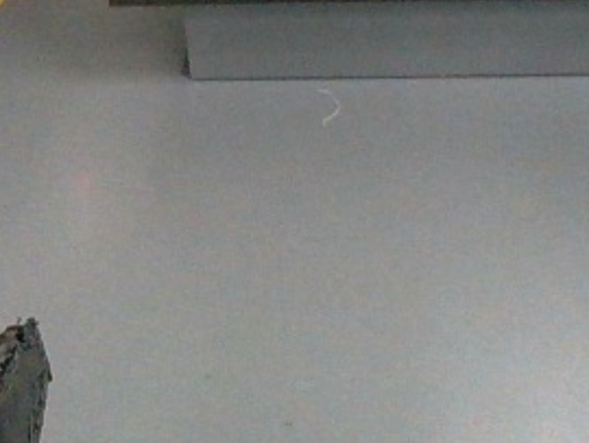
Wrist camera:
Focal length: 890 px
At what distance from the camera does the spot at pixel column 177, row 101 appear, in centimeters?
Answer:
Roughly 130.7 centimetres.
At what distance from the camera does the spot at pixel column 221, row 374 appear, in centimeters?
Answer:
Roughly 87.2 centimetres.
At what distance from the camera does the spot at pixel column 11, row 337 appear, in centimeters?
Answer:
Roughly 9.9 centimetres.
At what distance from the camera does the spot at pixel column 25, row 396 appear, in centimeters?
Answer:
Roughly 9.7 centimetres.
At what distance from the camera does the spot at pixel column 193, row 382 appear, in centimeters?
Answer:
Roughly 86.3 centimetres.
